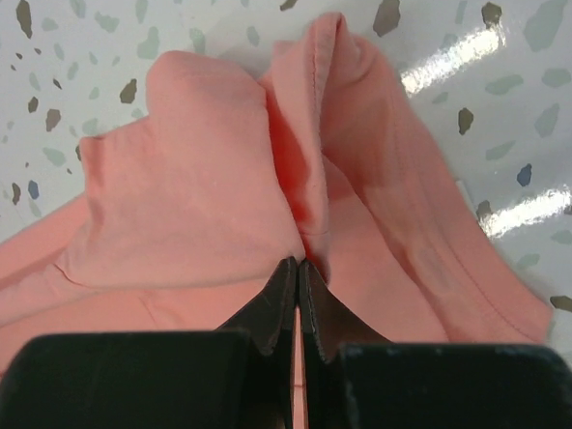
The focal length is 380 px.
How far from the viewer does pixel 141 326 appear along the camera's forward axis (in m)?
0.311

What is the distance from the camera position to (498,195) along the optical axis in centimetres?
19.3

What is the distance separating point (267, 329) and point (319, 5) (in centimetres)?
18.7

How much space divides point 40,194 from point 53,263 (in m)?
0.057

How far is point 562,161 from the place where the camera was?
0.179 m

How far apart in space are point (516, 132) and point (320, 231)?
112 mm

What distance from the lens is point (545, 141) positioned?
18.0 centimetres

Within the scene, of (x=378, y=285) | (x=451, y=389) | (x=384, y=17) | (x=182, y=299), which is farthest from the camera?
(x=182, y=299)

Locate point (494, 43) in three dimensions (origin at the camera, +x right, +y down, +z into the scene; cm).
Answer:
(10.0, -8.2, 17.9)

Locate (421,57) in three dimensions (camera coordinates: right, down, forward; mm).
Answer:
(69, -80, 192)

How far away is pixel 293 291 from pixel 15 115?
0.306 meters

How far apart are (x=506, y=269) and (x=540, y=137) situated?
70 millimetres

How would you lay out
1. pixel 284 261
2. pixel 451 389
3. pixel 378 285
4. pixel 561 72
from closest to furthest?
pixel 451 389 < pixel 284 261 < pixel 561 72 < pixel 378 285

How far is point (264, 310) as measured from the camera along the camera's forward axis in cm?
9.2

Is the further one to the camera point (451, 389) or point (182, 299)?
point (182, 299)

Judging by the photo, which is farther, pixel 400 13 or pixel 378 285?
pixel 378 285

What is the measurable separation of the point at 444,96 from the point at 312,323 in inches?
6.17

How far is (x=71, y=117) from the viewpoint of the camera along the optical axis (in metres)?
0.285

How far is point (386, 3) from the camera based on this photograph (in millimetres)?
193

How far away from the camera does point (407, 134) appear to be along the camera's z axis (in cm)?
19.9

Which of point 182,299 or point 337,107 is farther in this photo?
point 182,299

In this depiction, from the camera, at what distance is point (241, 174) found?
18.6 cm

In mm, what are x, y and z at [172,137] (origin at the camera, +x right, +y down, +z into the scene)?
(-64, -43, 217)
